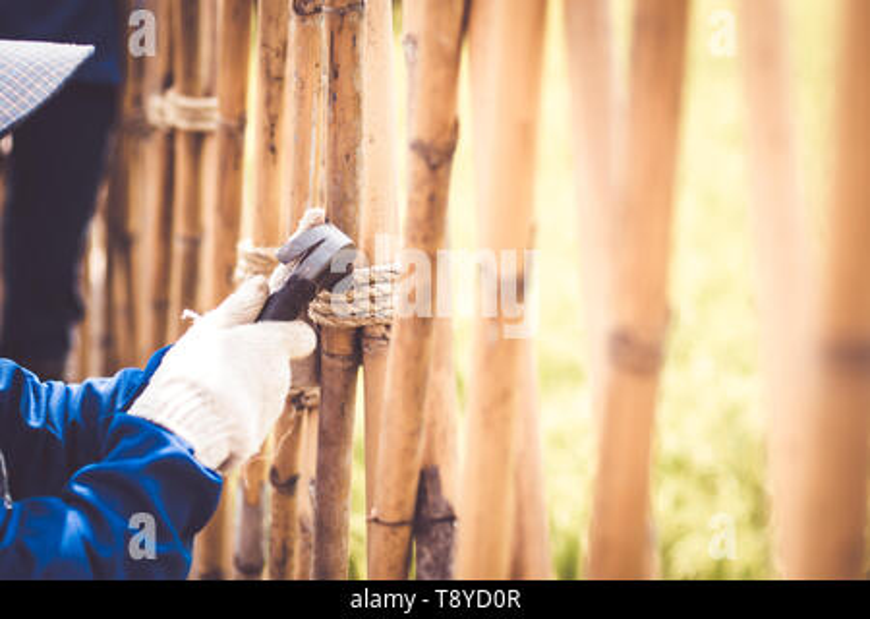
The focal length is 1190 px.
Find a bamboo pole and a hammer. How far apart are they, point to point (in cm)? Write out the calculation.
Bamboo pole: at (437, 467), depth ≈ 102.3 cm
Hammer: at (310, 269), depth ≈ 101.1 cm
Offset in the image plane ≈ 20.2 cm
Depth offset = 102.3 − 101.1 = 1.2 cm
Distance = √(offset in the image plane² + depth offset²) = √(20.2² + 1.2²) = 20.2 cm
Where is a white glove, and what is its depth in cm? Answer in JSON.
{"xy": [227, 378], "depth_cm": 95.9}
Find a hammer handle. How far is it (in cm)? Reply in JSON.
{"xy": [289, 300], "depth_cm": 103.0}
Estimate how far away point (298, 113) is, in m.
1.117
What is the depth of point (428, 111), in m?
0.909
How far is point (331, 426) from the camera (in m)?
1.101
